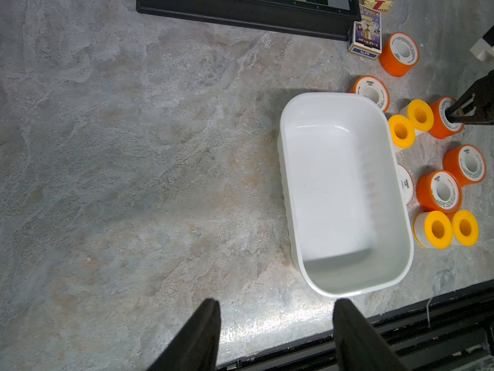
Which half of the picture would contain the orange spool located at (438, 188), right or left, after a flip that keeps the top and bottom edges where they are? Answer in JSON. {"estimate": "left"}
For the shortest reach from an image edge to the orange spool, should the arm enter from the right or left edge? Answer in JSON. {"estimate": "right"}
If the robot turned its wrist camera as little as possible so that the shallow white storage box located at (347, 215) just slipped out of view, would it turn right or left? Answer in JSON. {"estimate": "left"}
